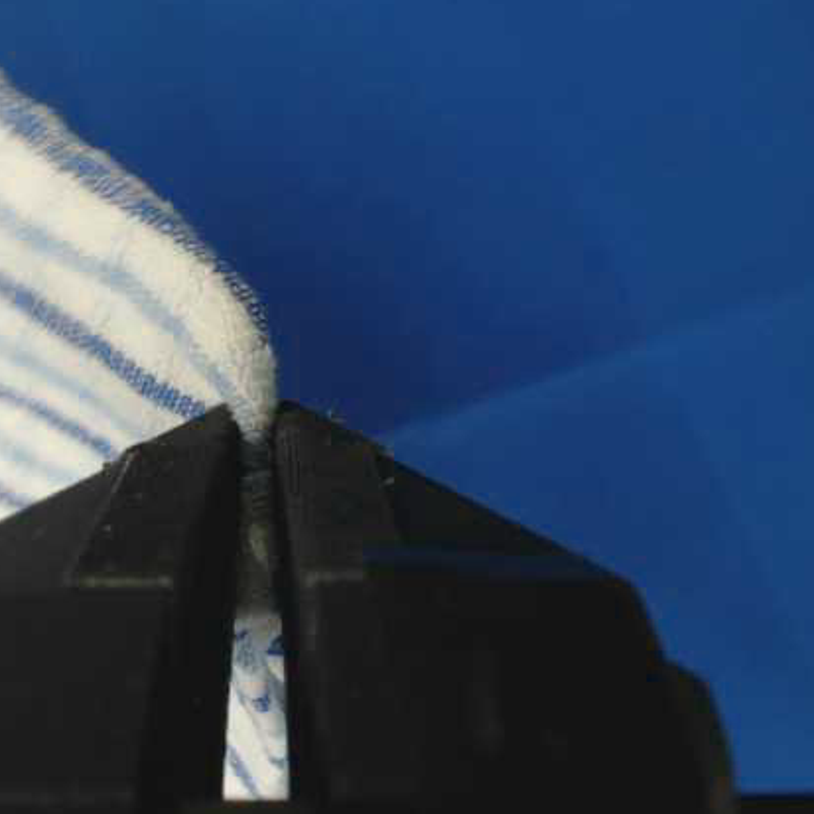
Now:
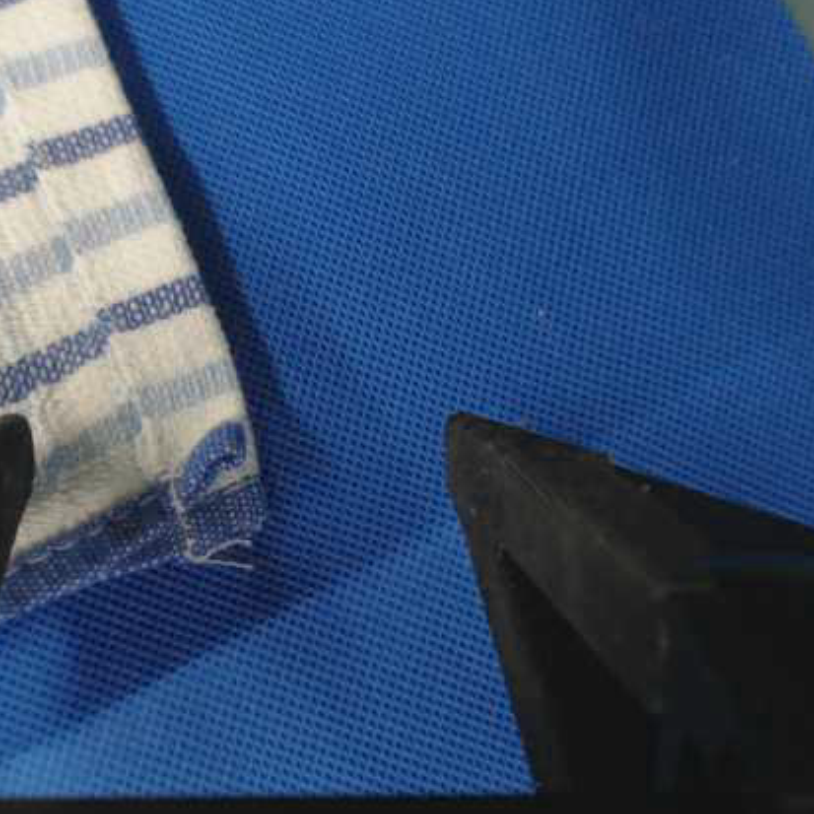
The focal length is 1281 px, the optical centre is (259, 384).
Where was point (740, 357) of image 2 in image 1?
out of view
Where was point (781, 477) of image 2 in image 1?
out of view
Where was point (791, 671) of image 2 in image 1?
on the gripper
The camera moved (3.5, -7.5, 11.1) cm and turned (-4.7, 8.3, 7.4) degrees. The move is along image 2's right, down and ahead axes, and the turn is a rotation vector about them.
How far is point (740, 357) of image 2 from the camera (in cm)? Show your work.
Same point in image 1: out of view, so can't triangulate
Depth ≈ 19.2 cm
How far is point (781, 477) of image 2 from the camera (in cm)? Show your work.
Same point in image 1: out of view, so can't triangulate
Depth ≈ 18.8 cm
